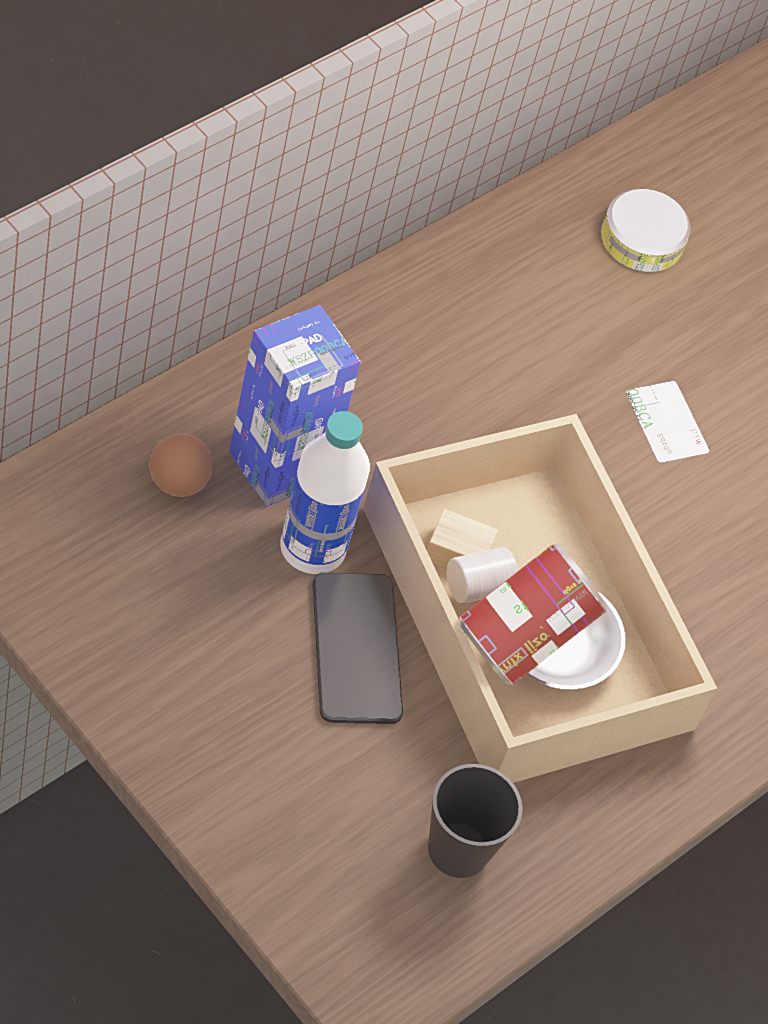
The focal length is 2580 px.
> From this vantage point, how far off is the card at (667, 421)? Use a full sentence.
In camera coordinates, the card at (667, 421) has a depth of 2.47 metres.
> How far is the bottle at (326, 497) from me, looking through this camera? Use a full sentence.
Seen from the camera, the bottle at (326, 497) lies at a depth of 2.21 metres.
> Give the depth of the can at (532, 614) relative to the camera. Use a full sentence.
In camera coordinates, the can at (532, 614) has a depth of 2.17 metres.
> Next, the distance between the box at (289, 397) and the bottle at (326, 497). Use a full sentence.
As the crow flies, the box at (289, 397) to the bottle at (326, 497) is 0.09 metres.
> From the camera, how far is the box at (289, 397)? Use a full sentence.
The box at (289, 397) has a depth from the camera of 2.20 metres.
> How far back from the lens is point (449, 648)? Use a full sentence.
Point (449, 648) appears at a camera distance of 2.23 metres.
